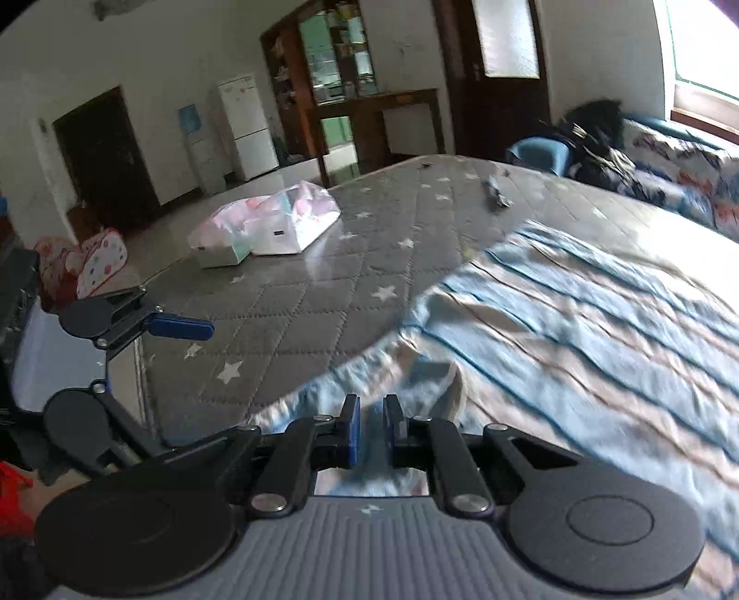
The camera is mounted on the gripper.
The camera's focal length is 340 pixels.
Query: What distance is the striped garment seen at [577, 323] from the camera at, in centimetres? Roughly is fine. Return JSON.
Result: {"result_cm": 24}
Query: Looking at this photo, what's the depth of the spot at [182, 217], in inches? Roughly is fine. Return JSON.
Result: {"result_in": 139}
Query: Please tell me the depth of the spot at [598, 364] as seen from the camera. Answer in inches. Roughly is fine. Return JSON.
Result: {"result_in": 8}
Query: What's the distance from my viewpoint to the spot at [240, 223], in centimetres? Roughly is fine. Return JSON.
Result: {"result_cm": 44}
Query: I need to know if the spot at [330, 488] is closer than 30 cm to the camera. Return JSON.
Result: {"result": true}
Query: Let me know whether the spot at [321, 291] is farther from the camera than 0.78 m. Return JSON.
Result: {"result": false}
